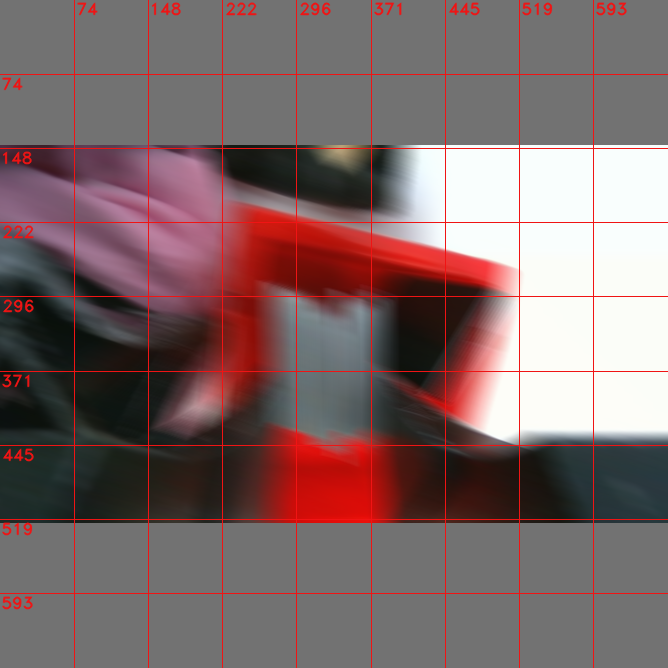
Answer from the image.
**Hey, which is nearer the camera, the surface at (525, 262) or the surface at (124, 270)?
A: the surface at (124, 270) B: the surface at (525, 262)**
A: the surface at (124, 270)

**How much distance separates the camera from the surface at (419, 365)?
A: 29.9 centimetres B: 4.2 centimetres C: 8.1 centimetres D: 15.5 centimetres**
D: 15.5 centimetres

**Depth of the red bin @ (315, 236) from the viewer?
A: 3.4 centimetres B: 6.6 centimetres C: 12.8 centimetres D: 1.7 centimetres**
C: 12.8 centimetres

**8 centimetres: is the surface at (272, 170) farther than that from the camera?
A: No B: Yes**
B: Yes

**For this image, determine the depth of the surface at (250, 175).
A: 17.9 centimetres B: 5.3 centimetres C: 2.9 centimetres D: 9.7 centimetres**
A: 17.9 centimetres

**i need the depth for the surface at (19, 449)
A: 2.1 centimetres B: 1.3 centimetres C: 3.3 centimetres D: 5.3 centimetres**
C: 3.3 centimetres

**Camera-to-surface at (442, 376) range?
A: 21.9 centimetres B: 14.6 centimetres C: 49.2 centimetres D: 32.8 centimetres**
B: 14.6 centimetres

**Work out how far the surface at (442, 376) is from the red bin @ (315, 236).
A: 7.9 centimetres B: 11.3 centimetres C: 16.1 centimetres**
A: 7.9 centimetres

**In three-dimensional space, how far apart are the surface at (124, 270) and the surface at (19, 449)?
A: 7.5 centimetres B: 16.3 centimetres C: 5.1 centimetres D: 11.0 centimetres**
D: 11.0 centimetres

